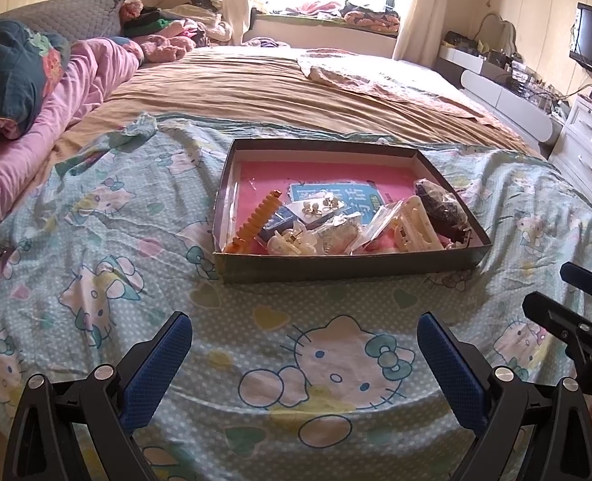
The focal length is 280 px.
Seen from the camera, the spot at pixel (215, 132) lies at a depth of 487 millimeters.
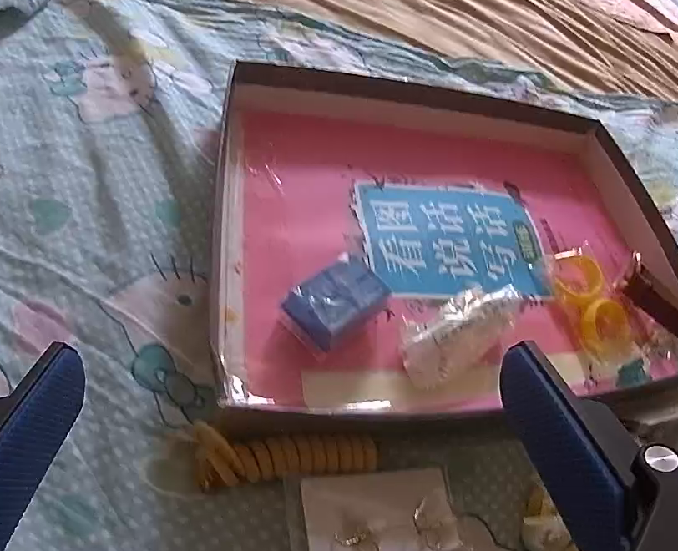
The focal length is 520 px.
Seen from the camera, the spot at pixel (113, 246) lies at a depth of 245 millimeters.
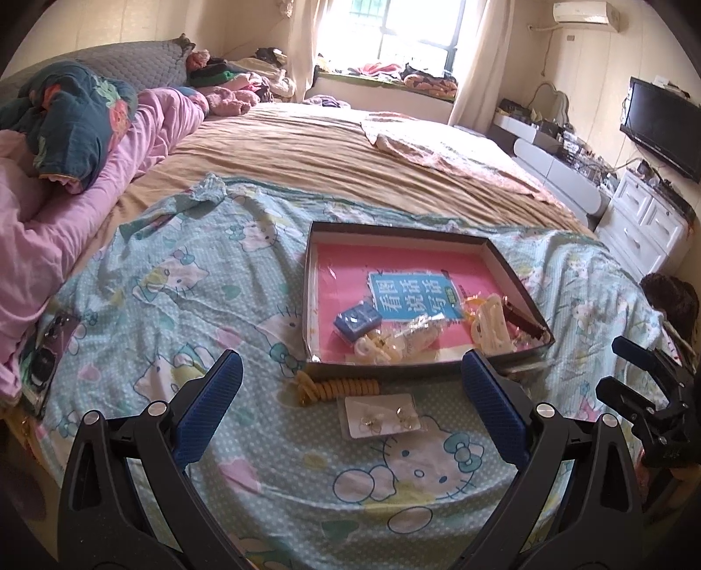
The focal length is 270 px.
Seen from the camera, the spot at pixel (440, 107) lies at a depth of 2304 millimeters.
